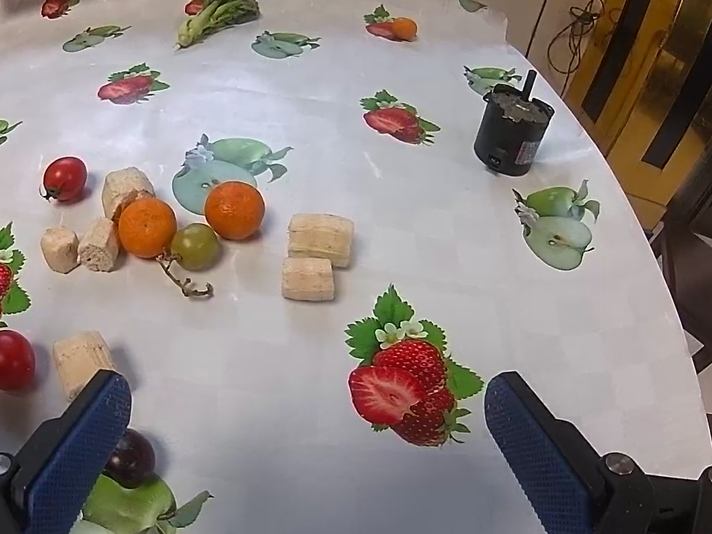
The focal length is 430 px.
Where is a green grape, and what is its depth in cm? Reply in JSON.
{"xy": [197, 248], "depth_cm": 23.3}
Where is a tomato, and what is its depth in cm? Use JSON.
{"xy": [5, 350], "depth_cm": 16.7}
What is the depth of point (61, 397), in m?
0.183
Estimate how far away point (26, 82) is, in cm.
38.6
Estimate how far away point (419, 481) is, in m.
0.176
